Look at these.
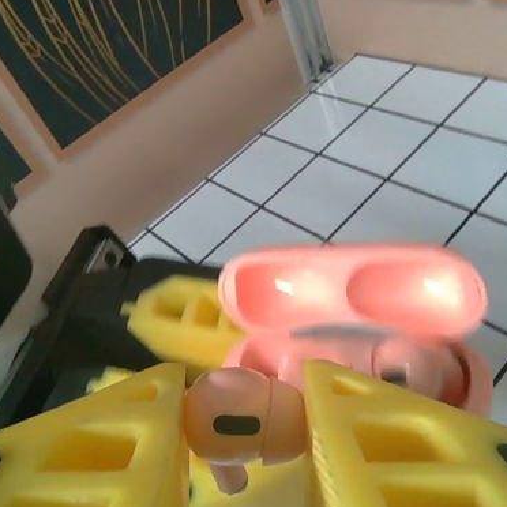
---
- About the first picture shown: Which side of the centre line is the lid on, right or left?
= right
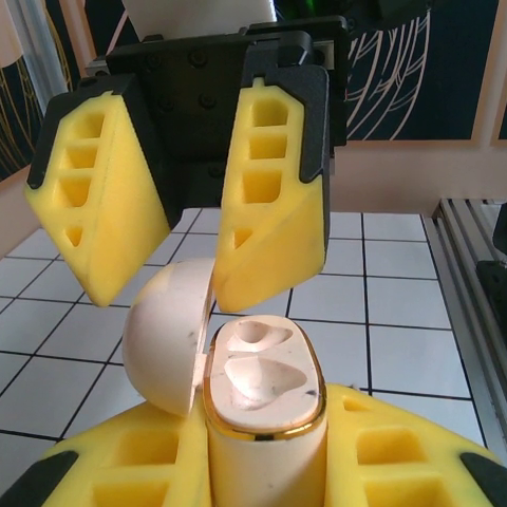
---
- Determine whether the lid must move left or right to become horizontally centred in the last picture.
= right
